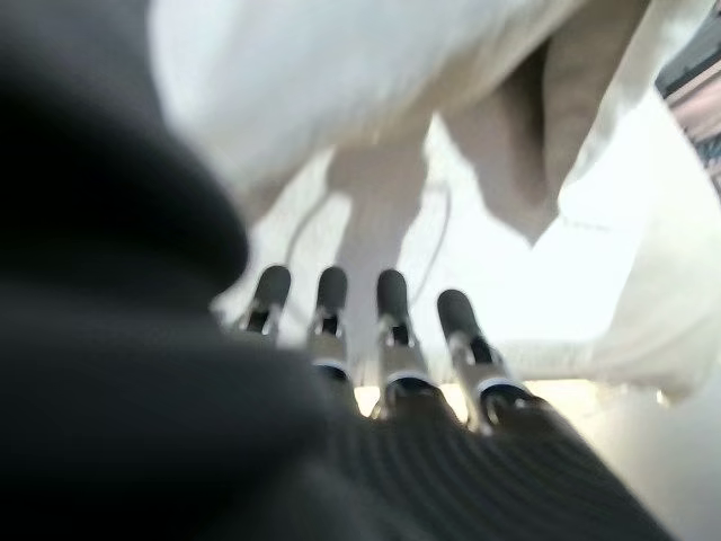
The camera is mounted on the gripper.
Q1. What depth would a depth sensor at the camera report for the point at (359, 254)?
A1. Somewhere near 26.9 cm.

